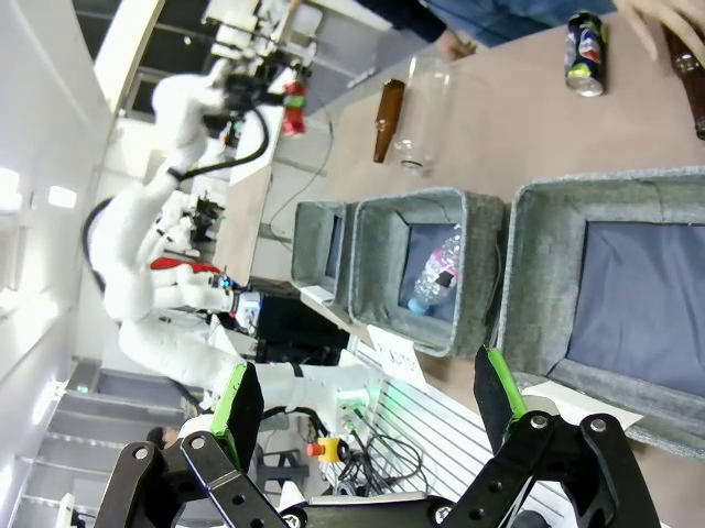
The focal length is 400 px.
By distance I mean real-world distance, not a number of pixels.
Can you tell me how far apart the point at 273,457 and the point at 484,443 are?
261.2 cm

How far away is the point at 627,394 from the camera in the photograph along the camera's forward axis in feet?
1.099

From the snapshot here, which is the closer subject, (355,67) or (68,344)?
(355,67)

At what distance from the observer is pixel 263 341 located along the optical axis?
215.7 cm

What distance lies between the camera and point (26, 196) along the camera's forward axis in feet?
8.874

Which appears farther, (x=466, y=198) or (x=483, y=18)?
(x=483, y=18)

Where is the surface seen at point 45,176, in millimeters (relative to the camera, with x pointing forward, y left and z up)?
(3000, 2943, 920)

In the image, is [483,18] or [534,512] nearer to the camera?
[534,512]

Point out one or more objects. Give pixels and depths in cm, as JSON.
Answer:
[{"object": "CAN basket", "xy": [540, 264], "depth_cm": 42.9}, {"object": "black can", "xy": [585, 53], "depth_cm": 39.2}]

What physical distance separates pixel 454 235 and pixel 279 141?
5.475 ft

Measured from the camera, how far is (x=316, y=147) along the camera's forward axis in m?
2.257

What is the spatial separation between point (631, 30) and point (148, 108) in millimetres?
5866

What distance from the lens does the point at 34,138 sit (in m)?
2.557

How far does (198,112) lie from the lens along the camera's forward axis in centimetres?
79.4

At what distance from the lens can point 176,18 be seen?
15.277 ft

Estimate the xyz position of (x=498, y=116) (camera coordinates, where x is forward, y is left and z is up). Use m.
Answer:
(0.588, -0.235, 0.252)

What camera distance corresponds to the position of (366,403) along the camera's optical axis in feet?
3.266

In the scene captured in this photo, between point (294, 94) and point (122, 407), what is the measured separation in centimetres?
503.4
